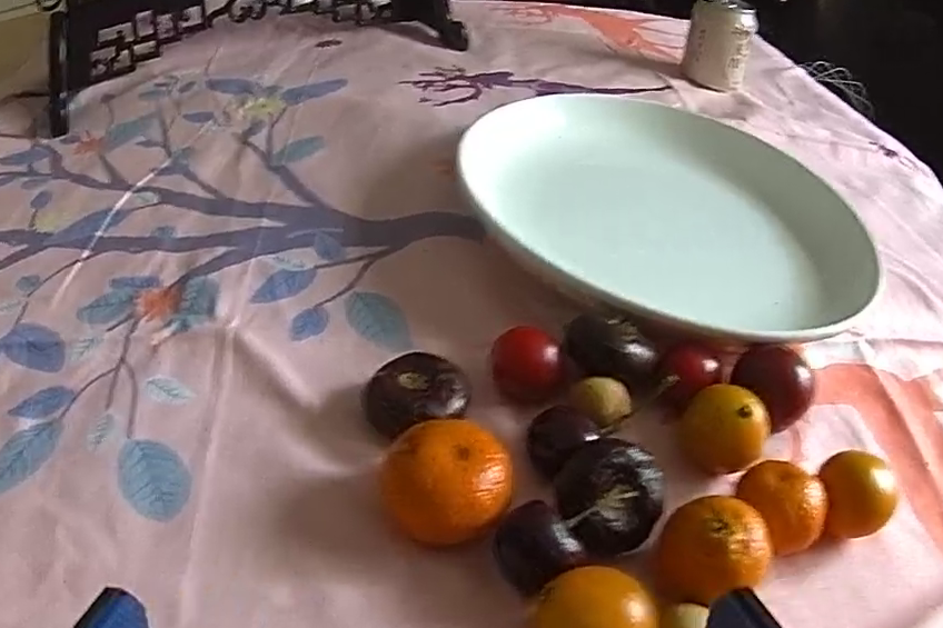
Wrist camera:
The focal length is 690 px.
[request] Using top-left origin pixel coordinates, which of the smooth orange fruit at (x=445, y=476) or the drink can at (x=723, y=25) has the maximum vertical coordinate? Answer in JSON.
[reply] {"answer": "the smooth orange fruit"}
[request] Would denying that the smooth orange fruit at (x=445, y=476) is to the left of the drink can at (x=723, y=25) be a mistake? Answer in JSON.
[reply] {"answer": "yes"}
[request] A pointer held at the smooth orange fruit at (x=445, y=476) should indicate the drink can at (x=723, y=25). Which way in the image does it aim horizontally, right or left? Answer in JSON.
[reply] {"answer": "right"}
